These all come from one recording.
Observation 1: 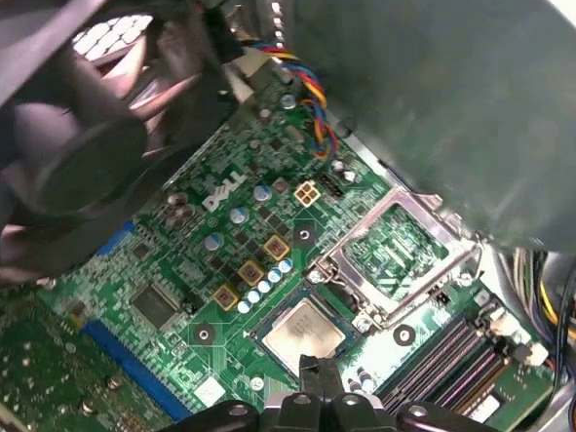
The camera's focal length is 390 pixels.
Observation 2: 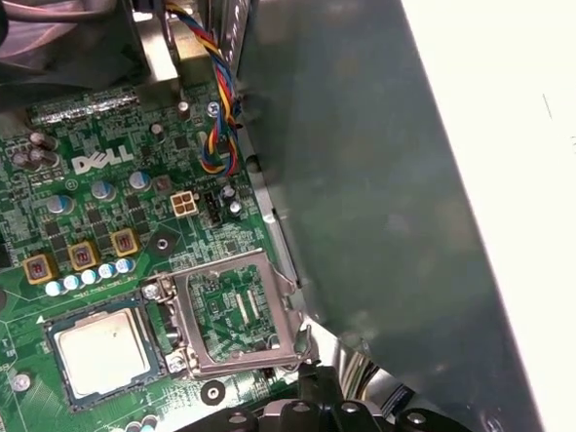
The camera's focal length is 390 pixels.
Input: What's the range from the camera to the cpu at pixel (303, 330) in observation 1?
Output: 19.7 cm.
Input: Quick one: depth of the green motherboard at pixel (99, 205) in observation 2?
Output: 18.0 cm.
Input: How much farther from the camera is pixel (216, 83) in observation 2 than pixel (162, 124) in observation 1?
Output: 5.0 cm.
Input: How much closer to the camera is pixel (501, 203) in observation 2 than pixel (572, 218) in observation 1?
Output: 4.5 cm.
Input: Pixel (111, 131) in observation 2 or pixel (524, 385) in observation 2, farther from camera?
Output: Pixel (111, 131) in observation 2.
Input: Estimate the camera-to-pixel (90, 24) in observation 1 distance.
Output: 6.6 cm.
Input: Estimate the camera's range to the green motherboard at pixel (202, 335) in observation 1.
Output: 20.5 cm.
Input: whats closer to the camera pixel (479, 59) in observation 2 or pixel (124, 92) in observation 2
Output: Pixel (479, 59) in observation 2.
